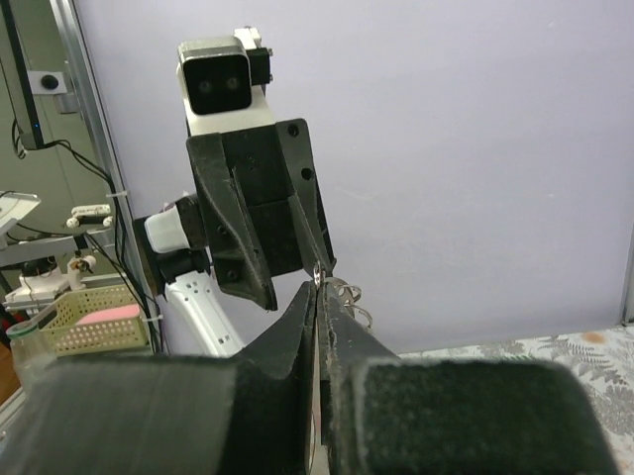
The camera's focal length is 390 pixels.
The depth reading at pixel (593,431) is 1.2 inches.
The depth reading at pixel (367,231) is 30.3 inches.
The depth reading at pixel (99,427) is 1.2 inches.
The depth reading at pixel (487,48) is 26.5 inches.
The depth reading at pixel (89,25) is 25.2 inches.
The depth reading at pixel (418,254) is 31.0 inches.
